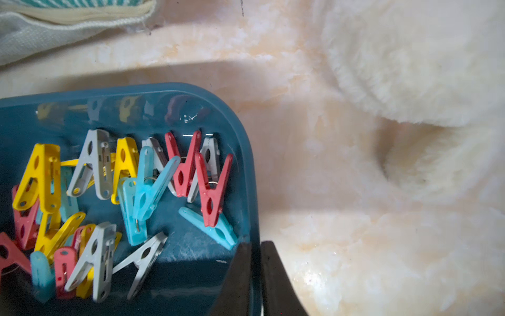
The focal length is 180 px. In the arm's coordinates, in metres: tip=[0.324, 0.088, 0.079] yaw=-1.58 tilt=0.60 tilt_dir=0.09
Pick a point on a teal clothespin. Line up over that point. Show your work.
Teal clothespin: at (221, 233)
Going straight down, the gripper lands at: (259, 224)
Offset right in the picture ≈ -0.031 m
Offset up in the picture ≈ -0.002 m
Picture right, in the arm's axes = (cos(yaw), sin(yaw)) = (cos(-1.58), sin(-1.58)) = (-0.009, -1.000)
Picture up, in the arm's axes = (-sin(yaw), cos(yaw)) = (1.000, -0.009)
Move = offset right * picture right + offset up * picture up = -0.031 * (-0.009, -1.000) + (-0.002) * (1.000, -0.009) = (-0.002, 0.031) m
Goal = tip + move = (0.324, 0.088) + (-0.002, 0.031) = (0.322, 0.119) m
Length of the move = sqrt((-0.002)^2 + 0.031^2) = 0.031 m
Already lined up (within 0.02 m)? 0.031 >= 0.02, so no
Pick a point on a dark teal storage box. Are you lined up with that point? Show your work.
Dark teal storage box: at (139, 112)
Going straight down, the gripper lands at: (259, 224)
Offset right in the picture ≈ -0.082 m
Offset up in the picture ≈ 0.080 m
Picture right, in the arm's axes = (cos(yaw), sin(yaw)) = (cos(-1.58), sin(-1.58)) = (-0.009, -1.000)
Picture up, in the arm's axes = (-sin(yaw), cos(yaw)) = (1.000, -0.009)
Move = offset right * picture right + offset up * picture up = -0.082 * (-0.009, -1.000) + 0.080 * (1.000, -0.009) = (0.081, 0.081) m
Goal = tip + move = (0.324, 0.088) + (0.081, 0.081) = (0.405, 0.169) m
Length of the move = sqrt(0.081^2 + 0.081^2) = 0.115 m
Lined up (within 0.02 m)? 0.115 >= 0.02, so no
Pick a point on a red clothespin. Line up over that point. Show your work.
Red clothespin: at (185, 172)
Going straight down, the gripper lands at: (259, 224)
Offset right in the picture ≈ -0.059 m
Offset up in the picture ≈ 0.043 m
Picture right, in the arm's axes = (cos(yaw), sin(yaw)) = (cos(-1.58), sin(-1.58)) = (-0.009, -1.000)
Picture up, in the arm's axes = (-sin(yaw), cos(yaw)) = (1.000, -0.009)
Move = offset right * picture right + offset up * picture up = -0.059 * (-0.009, -1.000) + 0.043 * (1.000, -0.009) = (0.044, 0.059) m
Goal = tip + move = (0.324, 0.088) + (0.044, 0.059) = (0.368, 0.147) m
Length of the move = sqrt(0.044^2 + 0.059^2) = 0.074 m
Already lined up (within 0.02 m)? 0.074 >= 0.02, so no
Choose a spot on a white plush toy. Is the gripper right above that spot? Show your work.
White plush toy: at (416, 55)
Going straight down, the gripper lands at: (259, 224)
Offset right in the picture ≈ 0.073 m
Offset up in the picture ≈ 0.090 m
Picture right, in the arm's axes = (cos(yaw), sin(yaw)) = (cos(-1.58), sin(-1.58)) = (-0.009, -1.000)
Picture up, in the arm's axes = (-sin(yaw), cos(yaw)) = (1.000, -0.009)
Move = offset right * picture right + offset up * picture up = 0.073 * (-0.009, -1.000) + 0.090 * (1.000, -0.009) = (0.089, -0.074) m
Goal = tip + move = (0.324, 0.088) + (0.089, -0.074) = (0.413, 0.014) m
Length of the move = sqrt(0.089^2 + (-0.074)^2) = 0.116 m
Lined up (within 0.02 m)? 0.116 >= 0.02, so no
